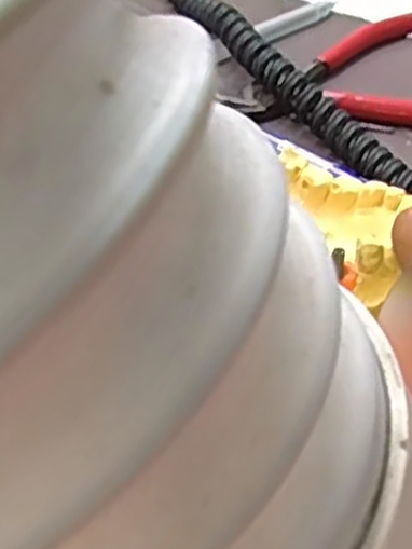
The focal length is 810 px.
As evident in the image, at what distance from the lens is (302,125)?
1.089 ft

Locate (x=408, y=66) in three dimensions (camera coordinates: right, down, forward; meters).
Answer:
(0.095, -0.097, 0.377)

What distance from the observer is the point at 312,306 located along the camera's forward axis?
0.071 meters

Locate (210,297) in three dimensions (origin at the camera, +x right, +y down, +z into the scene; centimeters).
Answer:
(0.0, 0.2, 5.7)

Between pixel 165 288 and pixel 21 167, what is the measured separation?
0.013 metres

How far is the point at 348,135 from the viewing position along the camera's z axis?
1.033ft

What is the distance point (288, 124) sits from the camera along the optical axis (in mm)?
337

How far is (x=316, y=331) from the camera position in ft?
0.228

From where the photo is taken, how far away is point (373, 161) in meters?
0.307

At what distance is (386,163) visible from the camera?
0.303 meters

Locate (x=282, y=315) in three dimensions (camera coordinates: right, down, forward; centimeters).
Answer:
(0.6, 0.3, 6.9)

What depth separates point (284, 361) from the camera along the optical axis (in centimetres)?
6.6

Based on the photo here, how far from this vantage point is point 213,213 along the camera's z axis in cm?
6.1
